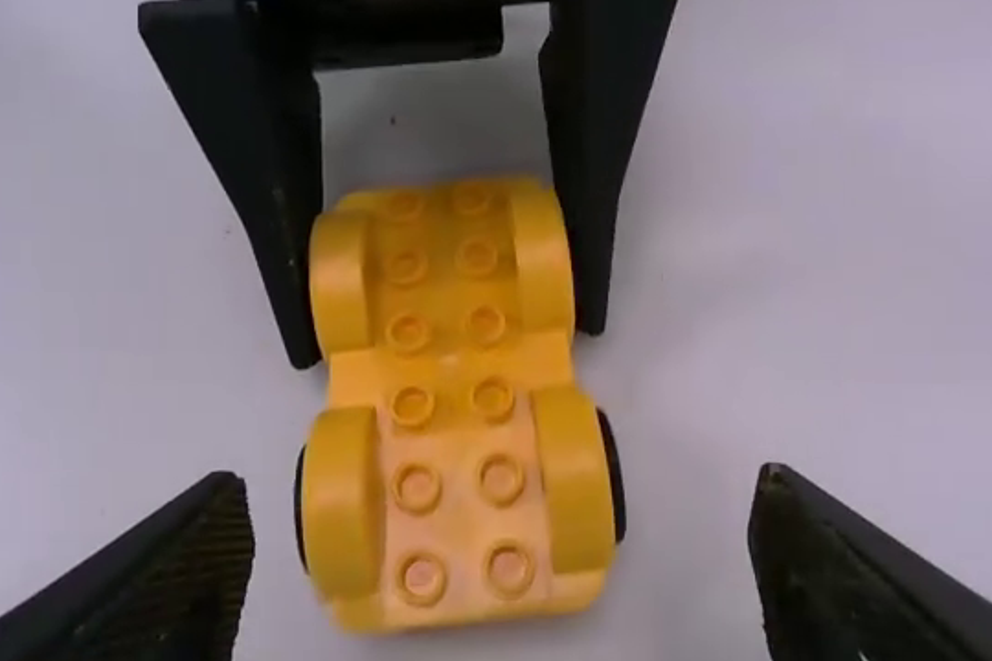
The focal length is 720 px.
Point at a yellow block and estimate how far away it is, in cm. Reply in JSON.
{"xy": [460, 498], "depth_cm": 13.3}
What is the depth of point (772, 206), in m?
0.191
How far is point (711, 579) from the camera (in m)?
0.146
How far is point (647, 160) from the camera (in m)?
0.200
